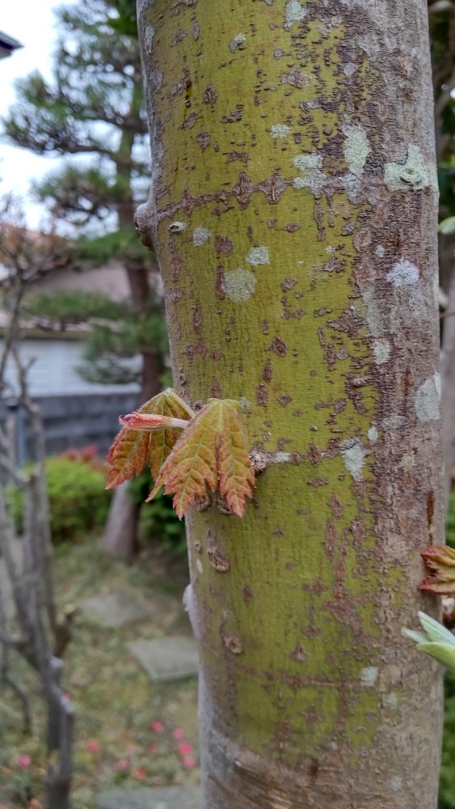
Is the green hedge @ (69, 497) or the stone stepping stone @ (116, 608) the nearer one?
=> the stone stepping stone
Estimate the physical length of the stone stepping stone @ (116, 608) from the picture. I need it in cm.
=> about 33.3 centimeters
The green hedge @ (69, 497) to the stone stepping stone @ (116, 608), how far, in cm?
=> about 106.1 centimeters
